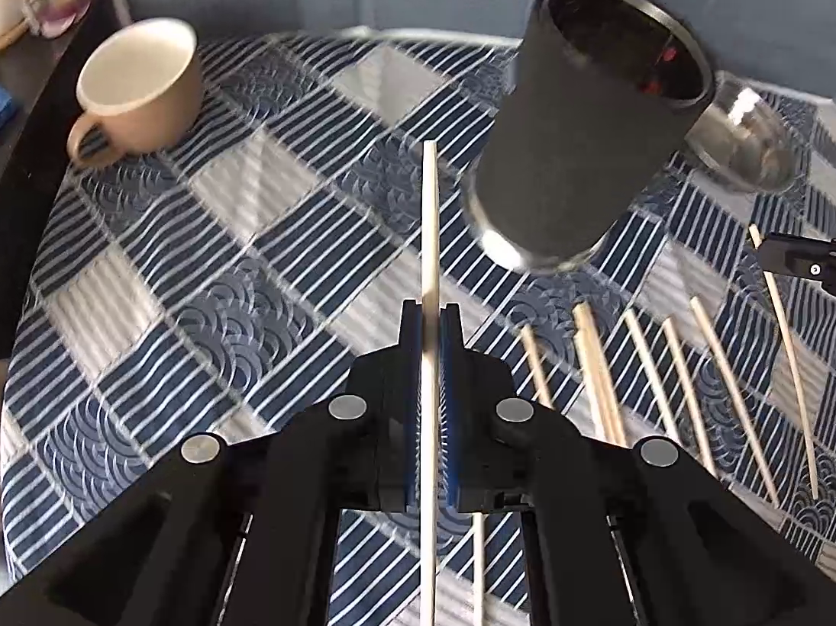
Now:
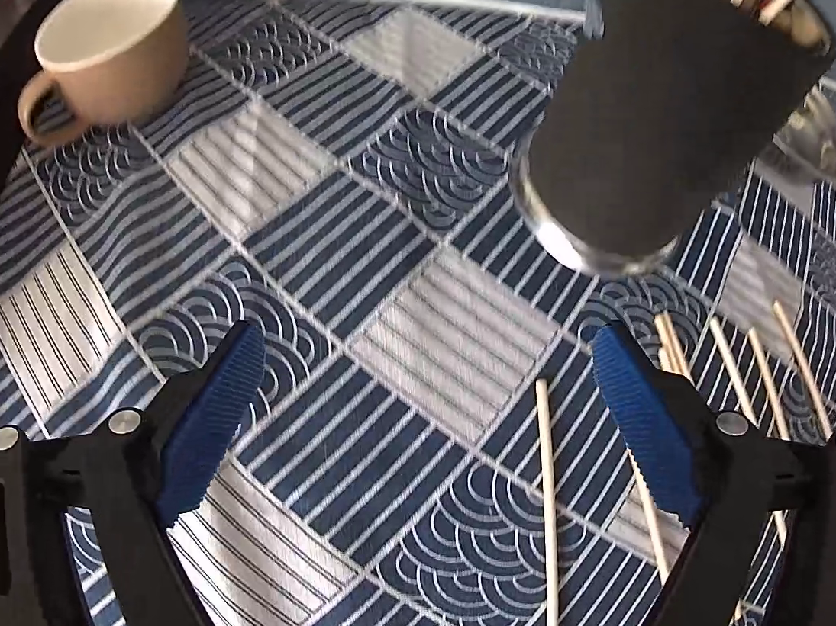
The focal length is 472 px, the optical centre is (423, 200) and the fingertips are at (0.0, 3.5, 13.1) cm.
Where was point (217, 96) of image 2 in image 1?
[229, 126]
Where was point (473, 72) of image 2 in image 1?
[437, 102]
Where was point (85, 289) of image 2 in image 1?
[129, 282]
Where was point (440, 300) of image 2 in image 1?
[399, 289]
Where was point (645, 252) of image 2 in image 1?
[571, 253]
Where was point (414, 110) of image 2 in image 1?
[386, 136]
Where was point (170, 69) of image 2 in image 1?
[190, 104]
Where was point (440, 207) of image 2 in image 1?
[403, 217]
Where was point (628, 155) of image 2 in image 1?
[541, 183]
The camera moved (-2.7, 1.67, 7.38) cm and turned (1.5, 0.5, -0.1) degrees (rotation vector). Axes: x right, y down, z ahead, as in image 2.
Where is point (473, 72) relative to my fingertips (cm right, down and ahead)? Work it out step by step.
In image 1: (437, 102)
Lens distortion: small
Without the rotation = (437, 102) rotated by (-1.5, -0.5, 0.1) degrees = (433, 115)
Disparity in y = 115 − 72 = 43 px
Pixels from centre = 115 − 200 = -85 px
Depth = (focal length × move down − pixels from centre × move ahead) ÷ disparity = (472 × 1.67 − (-85) × 7.38) ÷ 43 = (788.24 − (-627.3)) ÷ 43 = 1415.54 ÷ 43 = 32.9 cm
Right of the camera ≈ 3.6 cm
Down from the camera ≈ -9.2 cm
Offset = (right, down, depth) − fingertips = (3.6, -9.2, 32.9) − (0.0, 3.5, 13.1) = (3.6, -12.7, 19.8) cm
Would closing now pinch that exact spot? no
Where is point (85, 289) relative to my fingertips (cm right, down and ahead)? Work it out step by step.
In image 1: (129, 282)
Lens distortion: too large to triangulate
Depth ≈ 19.8 cm
Right of the camera ≈ -17.7 cm
Down from the camera ≈ 4.7 cm
Offset = (right, down, depth) − fingertips = (-17.7, 4.7, 19.8) − (0.0, 3.5, 13.1) = (-17.7, 1.2, 6.7) cm
Would closing now pinch that exact spot? no
